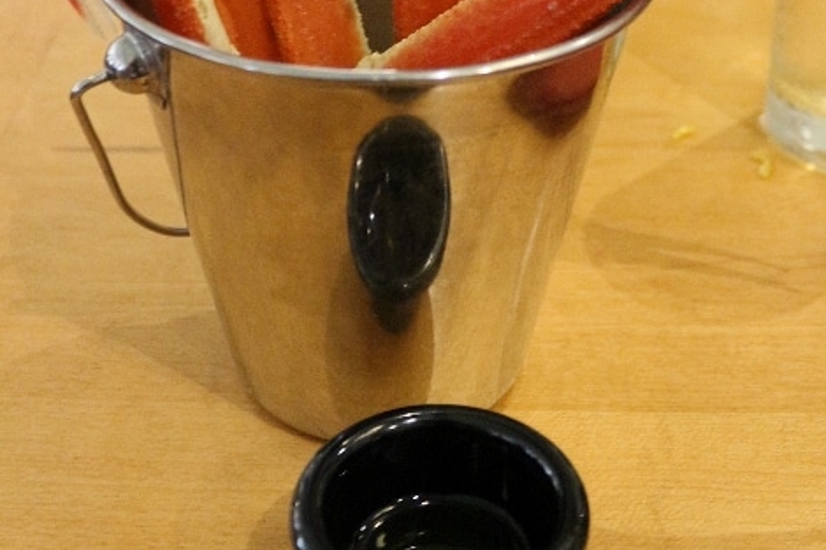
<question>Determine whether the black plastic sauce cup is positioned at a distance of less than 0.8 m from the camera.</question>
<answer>yes</answer>
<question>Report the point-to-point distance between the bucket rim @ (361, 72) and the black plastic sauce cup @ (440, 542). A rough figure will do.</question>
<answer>0.11 m</answer>
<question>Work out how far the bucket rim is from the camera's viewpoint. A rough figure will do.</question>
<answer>0.46 m</answer>
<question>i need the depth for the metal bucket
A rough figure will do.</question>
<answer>0.48 m</answer>
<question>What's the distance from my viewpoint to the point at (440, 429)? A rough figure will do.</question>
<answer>0.48 m</answer>
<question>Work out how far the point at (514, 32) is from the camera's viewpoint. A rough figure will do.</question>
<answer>0.50 m</answer>
